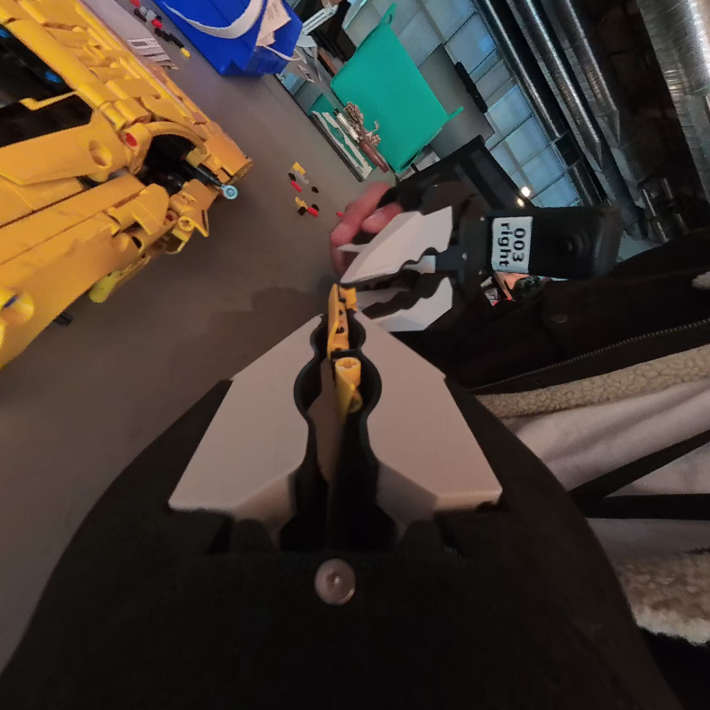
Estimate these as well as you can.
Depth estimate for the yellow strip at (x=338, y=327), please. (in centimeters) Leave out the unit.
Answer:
11.6
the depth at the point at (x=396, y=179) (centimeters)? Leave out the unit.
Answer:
130.1
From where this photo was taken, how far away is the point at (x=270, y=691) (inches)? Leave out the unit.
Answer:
1.6
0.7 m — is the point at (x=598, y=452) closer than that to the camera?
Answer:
yes
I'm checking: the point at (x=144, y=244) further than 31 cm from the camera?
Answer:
no
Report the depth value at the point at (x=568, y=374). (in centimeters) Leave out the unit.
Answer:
31.6
